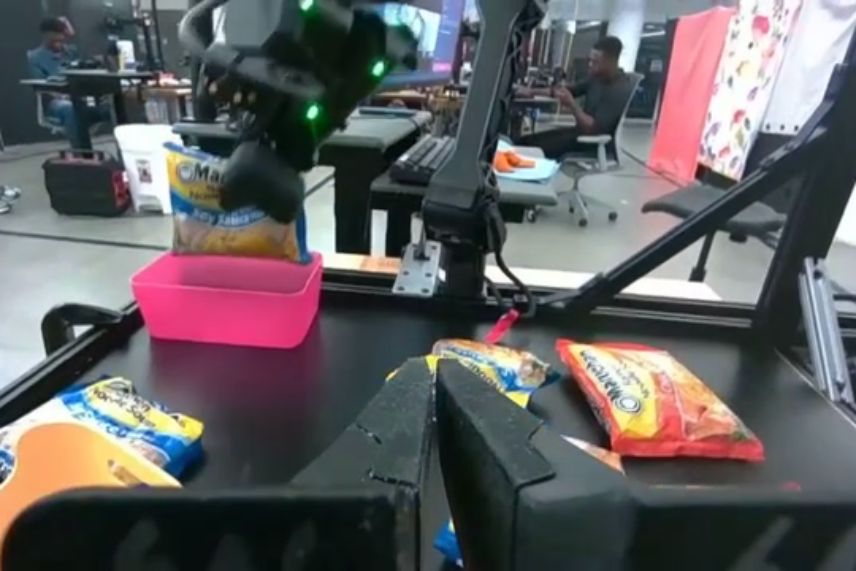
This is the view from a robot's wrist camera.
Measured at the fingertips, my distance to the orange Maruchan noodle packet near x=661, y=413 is 38.0 cm.
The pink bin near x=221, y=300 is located 44.4 cm from the end effector's fingertips.
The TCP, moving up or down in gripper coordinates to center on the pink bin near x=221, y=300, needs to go 13.1 cm down.
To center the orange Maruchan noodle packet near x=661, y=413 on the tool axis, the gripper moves 21.2 cm to the right and 18.0 cm down.
